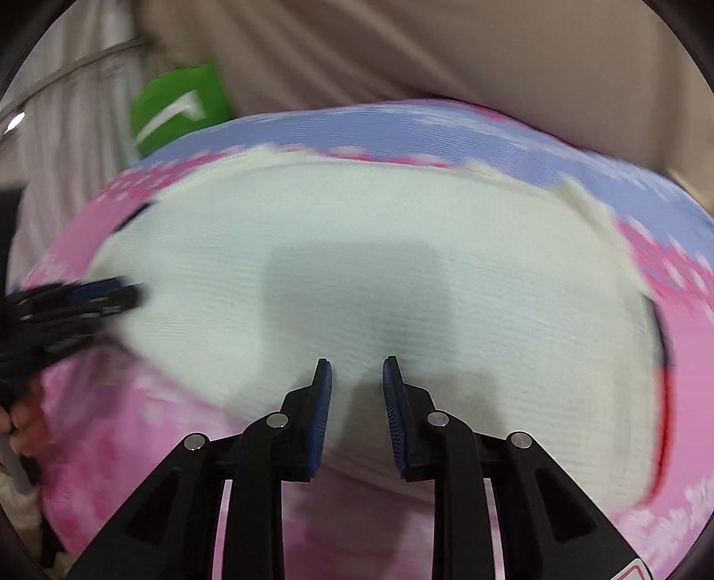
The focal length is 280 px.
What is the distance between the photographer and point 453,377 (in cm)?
12.1

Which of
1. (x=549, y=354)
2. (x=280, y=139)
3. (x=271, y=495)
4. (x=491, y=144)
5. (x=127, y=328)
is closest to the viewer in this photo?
(x=271, y=495)

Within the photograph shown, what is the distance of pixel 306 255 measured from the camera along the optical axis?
0.165 m

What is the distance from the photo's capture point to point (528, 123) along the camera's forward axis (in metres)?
0.364

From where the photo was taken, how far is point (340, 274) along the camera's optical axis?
0.509 ft

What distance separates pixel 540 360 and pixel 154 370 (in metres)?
0.243

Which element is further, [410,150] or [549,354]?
[410,150]

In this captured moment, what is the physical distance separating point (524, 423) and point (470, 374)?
1.55 inches

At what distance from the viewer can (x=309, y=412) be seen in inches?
3.30

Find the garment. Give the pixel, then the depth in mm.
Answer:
(357, 277), 153 mm

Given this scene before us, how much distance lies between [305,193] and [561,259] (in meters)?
0.190

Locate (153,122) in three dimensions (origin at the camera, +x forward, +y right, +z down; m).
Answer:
(0.488, -0.576, -0.495)

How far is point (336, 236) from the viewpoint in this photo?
169 millimetres

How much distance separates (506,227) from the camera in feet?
0.540

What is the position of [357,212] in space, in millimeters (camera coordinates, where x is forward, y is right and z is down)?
(178, -1, -58)

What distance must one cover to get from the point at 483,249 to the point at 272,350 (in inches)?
5.35

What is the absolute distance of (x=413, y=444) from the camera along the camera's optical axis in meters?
0.071

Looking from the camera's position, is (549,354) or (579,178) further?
(579,178)
